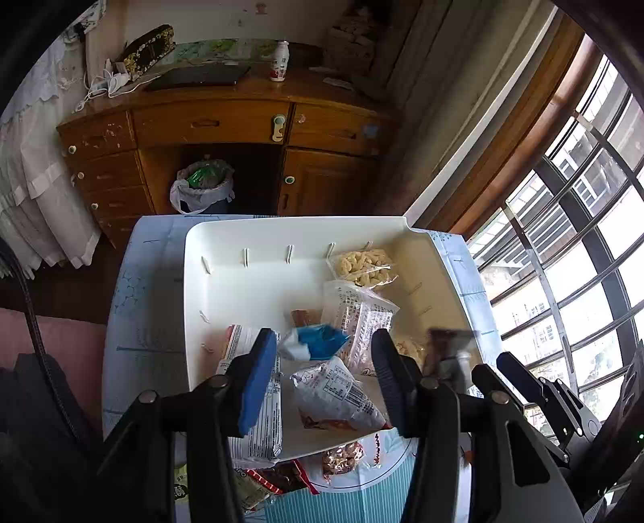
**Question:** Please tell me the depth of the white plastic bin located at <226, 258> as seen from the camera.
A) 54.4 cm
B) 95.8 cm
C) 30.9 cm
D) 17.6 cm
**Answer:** C

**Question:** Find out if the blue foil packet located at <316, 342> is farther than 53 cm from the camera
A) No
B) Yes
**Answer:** A

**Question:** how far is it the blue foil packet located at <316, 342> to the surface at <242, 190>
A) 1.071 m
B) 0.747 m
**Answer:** A

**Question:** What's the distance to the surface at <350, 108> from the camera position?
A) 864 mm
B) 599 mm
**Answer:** B

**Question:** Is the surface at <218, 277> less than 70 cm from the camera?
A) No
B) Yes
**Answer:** B

